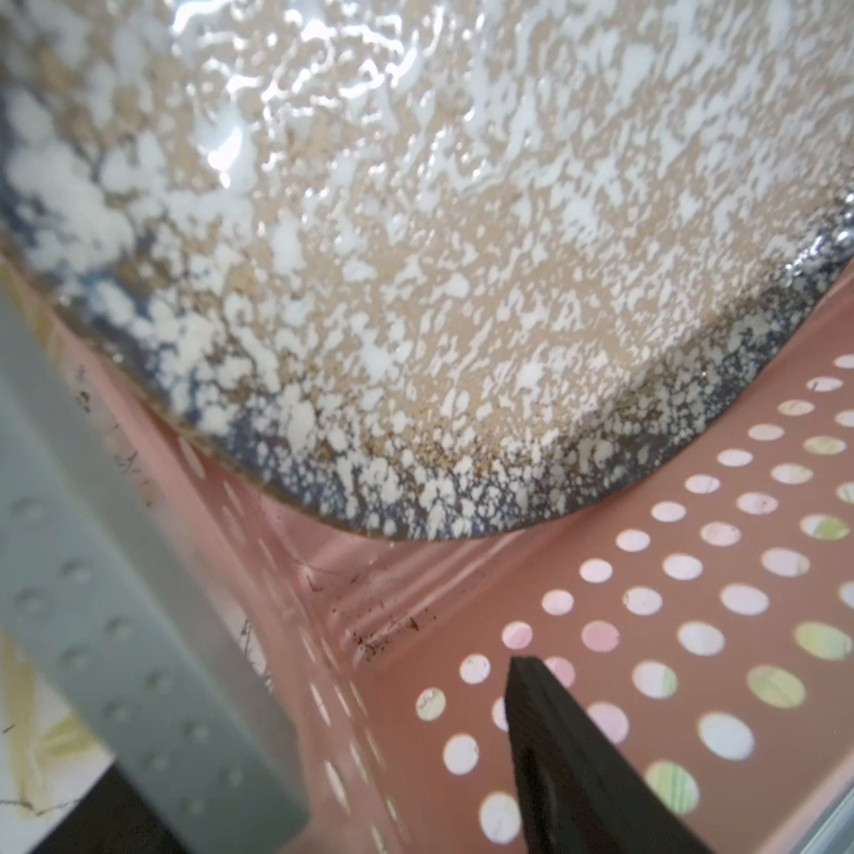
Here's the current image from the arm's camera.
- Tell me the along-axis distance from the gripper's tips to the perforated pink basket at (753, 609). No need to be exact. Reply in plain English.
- Measured along the approach axis, the fingertips are short of the perforated pink basket by 21 mm.
